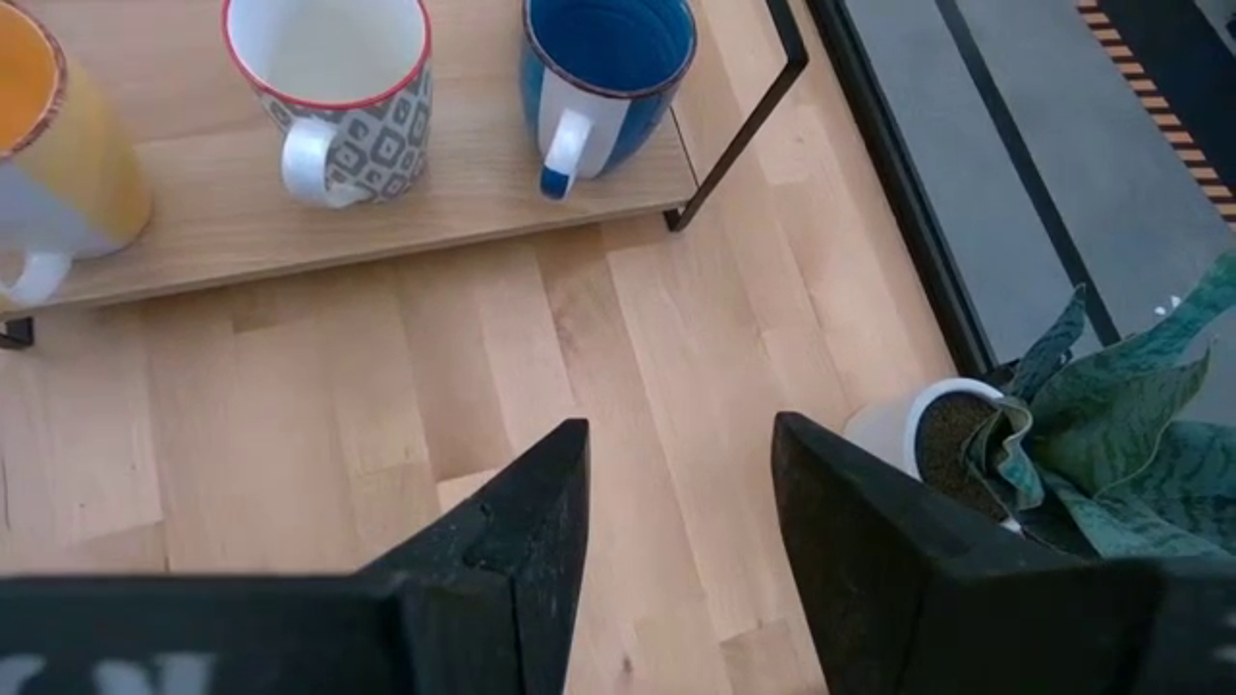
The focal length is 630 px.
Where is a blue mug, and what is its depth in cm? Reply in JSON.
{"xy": [607, 47], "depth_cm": 34.7}
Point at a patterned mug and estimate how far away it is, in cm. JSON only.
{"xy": [329, 55], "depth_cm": 27.6}
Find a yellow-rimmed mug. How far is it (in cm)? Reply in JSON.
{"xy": [74, 194], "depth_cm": 26.5}
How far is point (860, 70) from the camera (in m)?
0.51
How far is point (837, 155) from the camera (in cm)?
49.7
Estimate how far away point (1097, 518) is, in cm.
27.1
